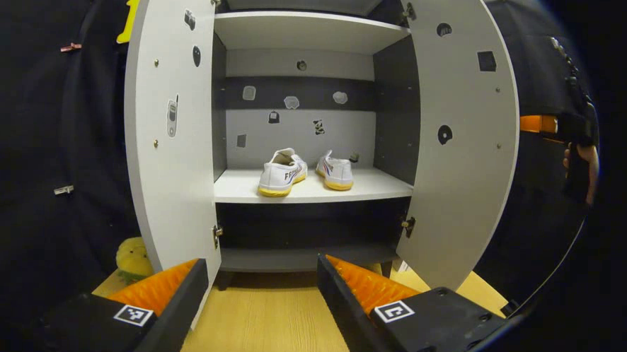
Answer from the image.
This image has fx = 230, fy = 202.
Prompt: Measure the straight-line distance from pixel (248,90) to pixel (252,165). Report lengths in cm.
Response: 27.2

Prompt: What depth does the camera see pixel (252,165) at? Report lengths in cm.
Response: 69.9

Prompt: What distance is pixel (121,167) from the camera at? Report lengths in cm.
Response: 64.3

Prompt: Where along the depth axis is pixel (248,90), counting from the camera? Report lengths in cm.
Response: 62.8

Prompt: Need depth of pixel (416,56) from the camera. Report lengths in cm.
Response: 42.8

Prompt: Say which is nearer to the lens: pixel (412,189) or pixel (271,126).
Response: pixel (412,189)

